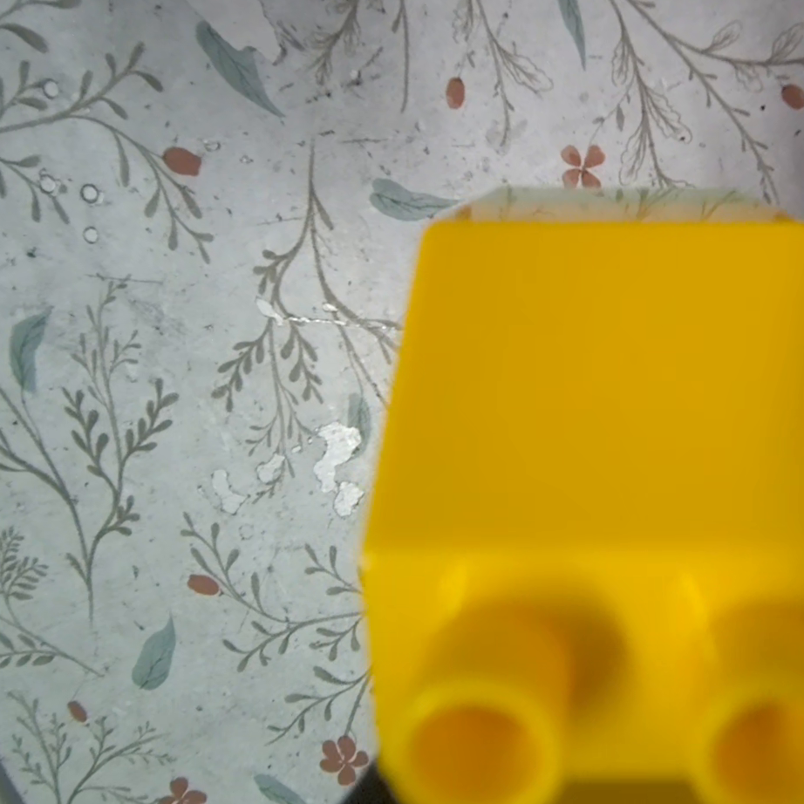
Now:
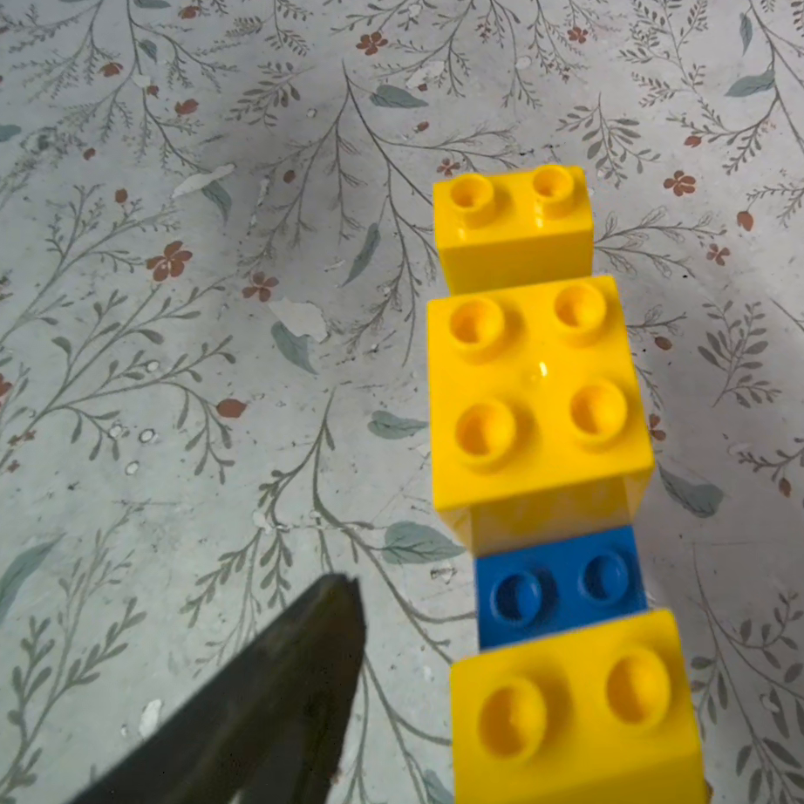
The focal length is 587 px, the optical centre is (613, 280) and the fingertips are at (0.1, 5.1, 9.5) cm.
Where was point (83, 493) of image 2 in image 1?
[48, 262]
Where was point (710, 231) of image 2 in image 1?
out of view
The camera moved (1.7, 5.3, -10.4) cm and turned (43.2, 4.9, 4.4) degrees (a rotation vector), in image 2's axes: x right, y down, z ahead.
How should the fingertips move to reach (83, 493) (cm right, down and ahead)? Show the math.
Same point in image 1: (48, 262)
Lens distortion: small
With the camera's turn undone = (48, 262) rotated by (-43.2, -4.9, -4.4) degrees = (-305, 918)
Shift in y = 918 − 493 = 425 px
Pixels from centre = 918 − 280 = 638 px
Depth = (focal length × move down − pixels from centre × move ahead) ÷ shift = (587 × 5.3 − 638 × (-10.4)) ÷ 425 = (3111.1 − (-6635.2)) ÷ 425 = 9746.3 ÷ 425 = 22.9 cm
Right of the camera ≈ -20.8 cm
Down from the camera ≈ 7.8 cm
From the fingertips = (right, down, depth) − fingertips = (-20.8, 7.8, 22.9) − (0.1, 5.1, 9.5) = (-20.9, 2.7, 13.4) cm
Would closing now pinch that exact spot? no
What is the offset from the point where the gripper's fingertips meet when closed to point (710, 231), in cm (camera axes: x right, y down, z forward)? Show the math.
Same point in image 1: out of view, so can't triangulate
Depth by eye ≈ 30.6 cm
Right of the camera ≈ 5.1 cm
Down from the camera ≈ -2.4 cm
From the fingertips = (right, down, depth) − fingertips = (5.1, -2.4, 30.6) − (0.1, 5.1, 9.5) = (5.0, -7.5, 21.1) cm
Would closing now pinch that exact spot? no
